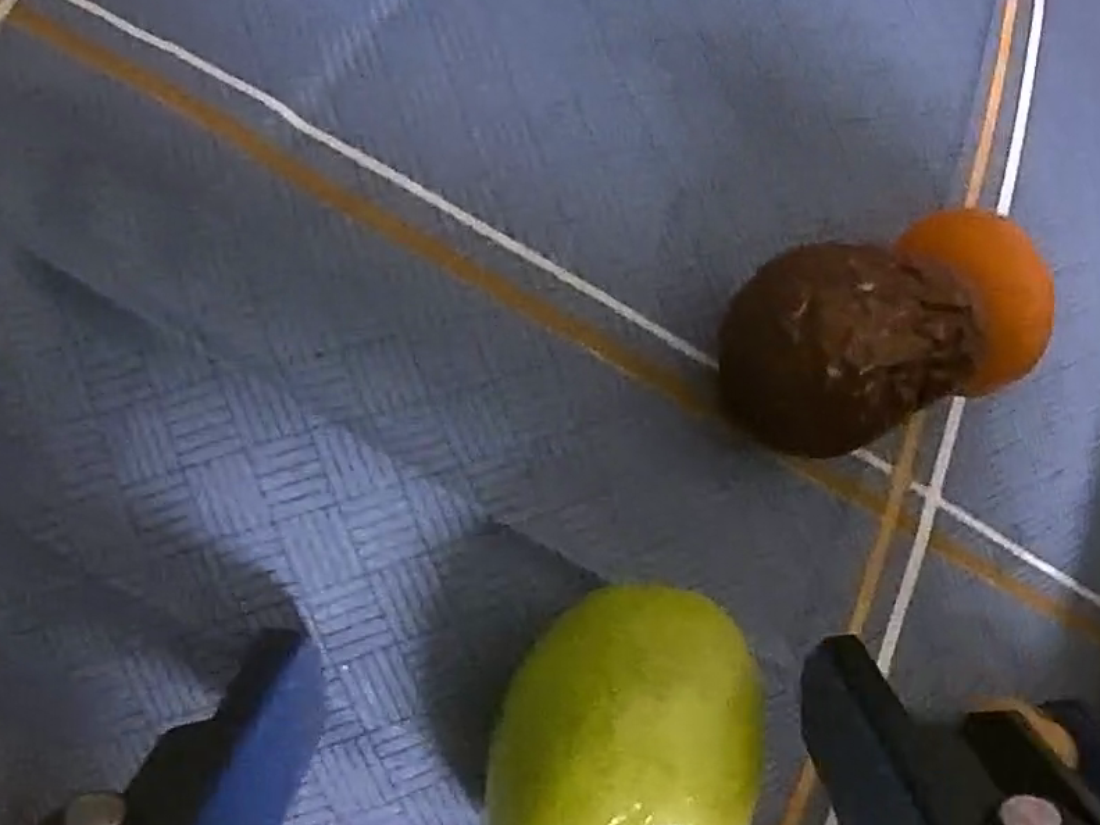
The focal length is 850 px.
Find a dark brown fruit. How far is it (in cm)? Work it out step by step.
Pixel: (839, 336)
Edges: (850, 245), (850, 450)
Span in the image = 450 - 245 = 205 px
True span ≈ 3.2 cm
Depth = focal length · true span / span in the image = 850 · 3.2 / 205 = 13.3 cm
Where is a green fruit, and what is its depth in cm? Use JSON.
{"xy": [624, 750], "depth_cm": 10.0}
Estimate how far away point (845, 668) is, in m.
0.10
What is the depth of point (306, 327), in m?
0.13
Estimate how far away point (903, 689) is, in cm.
15.1
